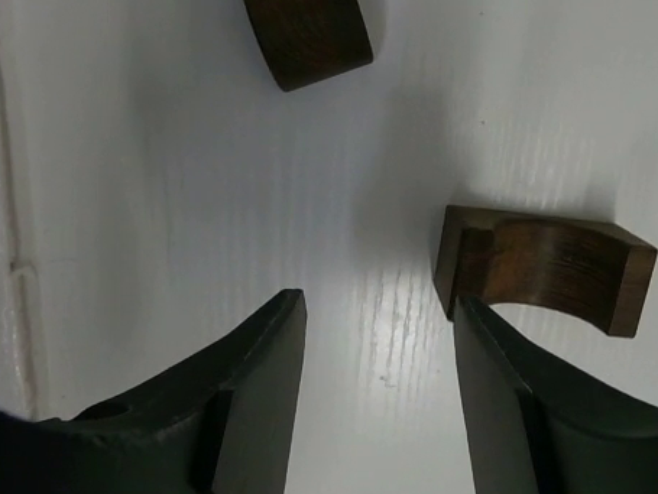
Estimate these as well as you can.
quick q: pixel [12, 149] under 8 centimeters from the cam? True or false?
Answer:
false
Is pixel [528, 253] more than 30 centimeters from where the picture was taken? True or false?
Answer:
false
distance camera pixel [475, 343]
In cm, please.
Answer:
12 centimeters
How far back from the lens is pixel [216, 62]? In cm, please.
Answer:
17 centimeters
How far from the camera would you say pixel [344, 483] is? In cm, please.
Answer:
22 centimeters
